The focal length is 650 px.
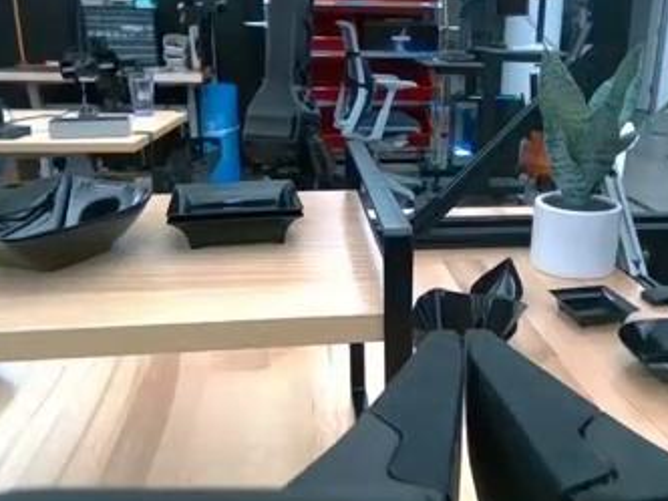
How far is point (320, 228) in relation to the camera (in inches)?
13.61

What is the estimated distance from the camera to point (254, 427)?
1.463 feet

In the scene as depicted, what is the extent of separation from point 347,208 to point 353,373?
0.499ft

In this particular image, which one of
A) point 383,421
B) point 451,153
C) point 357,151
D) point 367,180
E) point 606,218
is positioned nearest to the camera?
point 383,421

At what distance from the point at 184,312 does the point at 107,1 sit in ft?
16.20

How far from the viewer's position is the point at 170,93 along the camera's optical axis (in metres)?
4.31

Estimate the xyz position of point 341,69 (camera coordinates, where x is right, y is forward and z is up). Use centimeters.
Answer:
(5.7, 432.5, 119.6)

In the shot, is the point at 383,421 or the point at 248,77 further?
the point at 248,77

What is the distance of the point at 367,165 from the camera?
324 mm

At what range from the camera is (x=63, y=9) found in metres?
4.60

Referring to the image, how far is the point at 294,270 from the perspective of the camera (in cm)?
28.8

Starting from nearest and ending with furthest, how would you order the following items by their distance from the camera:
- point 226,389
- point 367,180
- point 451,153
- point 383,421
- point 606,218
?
point 383,421 < point 367,180 < point 226,389 < point 606,218 < point 451,153

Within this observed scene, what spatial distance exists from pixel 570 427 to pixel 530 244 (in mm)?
746

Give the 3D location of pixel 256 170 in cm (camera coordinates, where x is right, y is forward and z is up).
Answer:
(-8.4, 74.4, 9.0)

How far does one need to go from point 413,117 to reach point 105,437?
12.843ft

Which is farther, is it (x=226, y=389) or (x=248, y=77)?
(x=248, y=77)

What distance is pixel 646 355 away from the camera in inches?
18.58

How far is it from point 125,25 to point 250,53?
2.855 feet

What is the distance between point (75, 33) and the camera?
464.9 cm

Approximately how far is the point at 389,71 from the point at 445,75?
0.37 metres

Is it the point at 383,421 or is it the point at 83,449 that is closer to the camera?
the point at 383,421

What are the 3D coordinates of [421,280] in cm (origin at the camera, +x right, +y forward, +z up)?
(9.4, 68.4, -3.2)

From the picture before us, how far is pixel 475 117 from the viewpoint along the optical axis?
424.6 centimetres
